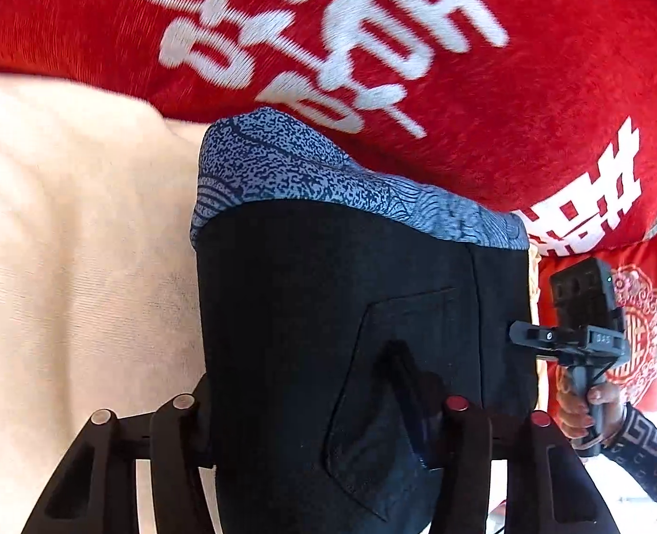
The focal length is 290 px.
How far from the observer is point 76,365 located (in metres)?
0.109

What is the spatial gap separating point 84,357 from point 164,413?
9.8cm

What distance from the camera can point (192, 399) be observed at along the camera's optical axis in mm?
76

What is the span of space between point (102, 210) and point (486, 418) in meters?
0.201

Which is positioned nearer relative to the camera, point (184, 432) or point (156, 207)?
point (184, 432)

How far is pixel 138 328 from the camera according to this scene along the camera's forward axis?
5.37 inches

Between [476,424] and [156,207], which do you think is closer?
[476,424]

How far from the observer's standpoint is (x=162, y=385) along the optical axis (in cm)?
13.9

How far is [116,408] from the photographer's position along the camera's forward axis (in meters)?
0.117

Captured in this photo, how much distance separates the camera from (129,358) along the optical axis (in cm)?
13.0

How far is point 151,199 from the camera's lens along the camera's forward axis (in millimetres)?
149

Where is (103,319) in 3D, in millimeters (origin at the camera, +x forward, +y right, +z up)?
(124, -122, -29)

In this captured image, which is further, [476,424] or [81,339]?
[81,339]

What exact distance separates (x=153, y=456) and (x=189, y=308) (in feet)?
0.381

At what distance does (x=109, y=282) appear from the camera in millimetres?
129

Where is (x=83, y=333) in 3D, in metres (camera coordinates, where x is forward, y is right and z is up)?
(0.115, -0.133, -0.036)
